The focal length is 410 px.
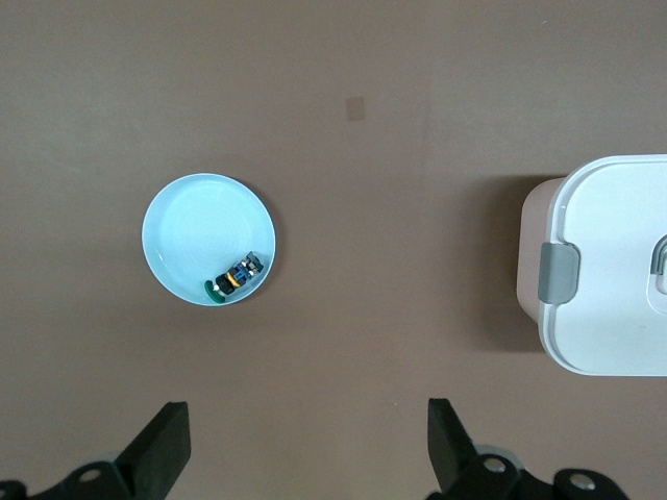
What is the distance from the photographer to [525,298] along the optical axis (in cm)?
51.5

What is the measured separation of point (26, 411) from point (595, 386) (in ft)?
2.859

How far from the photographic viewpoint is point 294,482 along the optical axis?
638 millimetres

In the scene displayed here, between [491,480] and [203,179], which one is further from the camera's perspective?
[203,179]

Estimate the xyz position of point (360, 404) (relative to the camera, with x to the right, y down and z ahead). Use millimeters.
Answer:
(35, 228, 611)

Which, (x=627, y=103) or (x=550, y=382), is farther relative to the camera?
(x=550, y=382)

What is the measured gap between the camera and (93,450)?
0.633m

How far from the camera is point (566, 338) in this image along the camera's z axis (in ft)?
1.418

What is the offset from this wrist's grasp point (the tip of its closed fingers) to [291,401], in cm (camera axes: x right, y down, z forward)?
(-5.9, 16.2, 44.8)

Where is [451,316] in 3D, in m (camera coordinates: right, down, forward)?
(0.166, 0.089, 0.584)

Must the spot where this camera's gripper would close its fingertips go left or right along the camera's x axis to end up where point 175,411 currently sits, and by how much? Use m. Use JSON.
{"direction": "left", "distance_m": 0.045}

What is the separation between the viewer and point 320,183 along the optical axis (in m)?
0.552

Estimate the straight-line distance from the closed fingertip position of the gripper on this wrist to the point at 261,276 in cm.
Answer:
40.8

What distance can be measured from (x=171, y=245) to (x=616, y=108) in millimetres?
630

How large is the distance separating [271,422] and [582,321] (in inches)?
17.74

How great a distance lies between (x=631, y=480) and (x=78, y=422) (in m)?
0.865

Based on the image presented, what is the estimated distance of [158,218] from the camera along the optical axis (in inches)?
22.06

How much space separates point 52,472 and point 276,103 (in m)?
0.674

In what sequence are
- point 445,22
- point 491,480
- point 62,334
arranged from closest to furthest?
point 491,480, point 445,22, point 62,334

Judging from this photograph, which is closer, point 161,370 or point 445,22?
point 445,22

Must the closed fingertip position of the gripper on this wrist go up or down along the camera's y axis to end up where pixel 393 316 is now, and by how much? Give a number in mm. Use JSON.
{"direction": "down", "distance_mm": 27}

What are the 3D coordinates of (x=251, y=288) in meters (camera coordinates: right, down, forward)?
(-0.118, 0.047, 0.561)

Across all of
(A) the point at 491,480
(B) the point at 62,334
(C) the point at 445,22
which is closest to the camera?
(A) the point at 491,480

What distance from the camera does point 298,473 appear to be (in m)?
0.635

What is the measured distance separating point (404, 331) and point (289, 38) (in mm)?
430

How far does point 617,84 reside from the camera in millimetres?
523

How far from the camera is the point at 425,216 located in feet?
1.831
